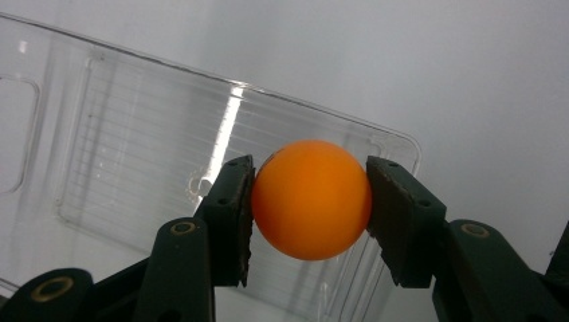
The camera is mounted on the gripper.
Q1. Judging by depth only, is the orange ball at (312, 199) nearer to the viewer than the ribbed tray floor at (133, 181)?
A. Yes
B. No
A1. A

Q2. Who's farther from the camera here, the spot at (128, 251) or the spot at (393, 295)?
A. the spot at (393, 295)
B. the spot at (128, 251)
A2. B

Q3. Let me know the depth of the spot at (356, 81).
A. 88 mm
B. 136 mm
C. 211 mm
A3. C

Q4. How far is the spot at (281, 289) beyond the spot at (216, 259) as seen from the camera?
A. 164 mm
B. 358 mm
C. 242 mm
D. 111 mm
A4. A

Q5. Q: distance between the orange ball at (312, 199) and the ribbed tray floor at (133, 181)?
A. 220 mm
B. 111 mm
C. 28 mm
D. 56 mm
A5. A

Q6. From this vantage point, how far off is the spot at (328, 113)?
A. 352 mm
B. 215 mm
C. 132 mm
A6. B

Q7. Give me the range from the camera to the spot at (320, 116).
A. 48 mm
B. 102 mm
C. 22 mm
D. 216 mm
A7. D

